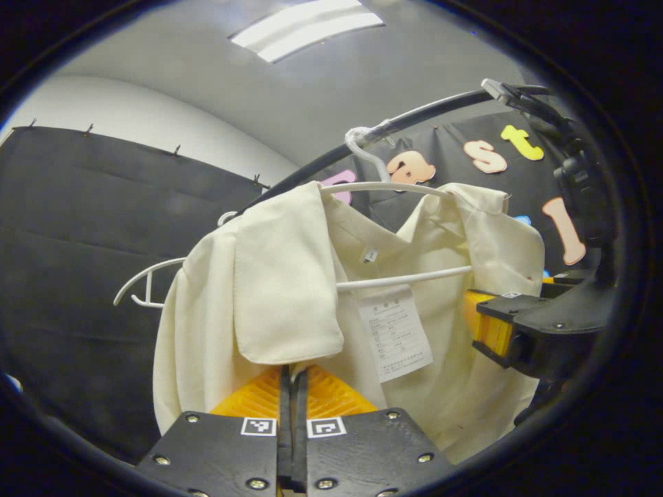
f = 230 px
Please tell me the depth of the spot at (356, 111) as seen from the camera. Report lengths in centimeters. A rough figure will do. Around 167 cm
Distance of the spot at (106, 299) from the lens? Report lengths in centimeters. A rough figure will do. Around 48 cm
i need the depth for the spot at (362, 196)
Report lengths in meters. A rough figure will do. Around 1.04 m
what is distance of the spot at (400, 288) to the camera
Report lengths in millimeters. Around 194 mm
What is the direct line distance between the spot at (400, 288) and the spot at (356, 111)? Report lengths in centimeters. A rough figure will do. Around 209 cm
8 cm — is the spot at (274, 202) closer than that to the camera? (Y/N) N
